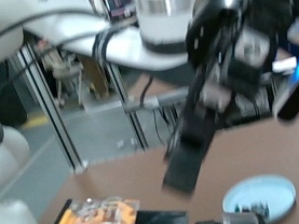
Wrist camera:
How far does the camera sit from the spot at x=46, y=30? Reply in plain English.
The spot at x=46, y=30 sits about 55.2 cm away.
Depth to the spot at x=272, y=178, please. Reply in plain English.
About 109.1 cm from the camera.
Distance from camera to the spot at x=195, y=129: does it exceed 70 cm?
No.
